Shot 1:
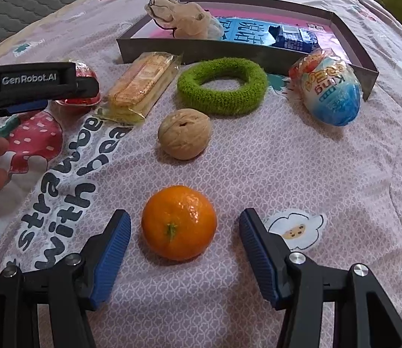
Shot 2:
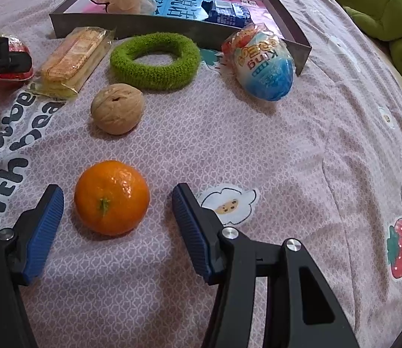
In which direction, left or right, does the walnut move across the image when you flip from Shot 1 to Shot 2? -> Left.
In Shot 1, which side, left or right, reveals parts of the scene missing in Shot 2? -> Left.
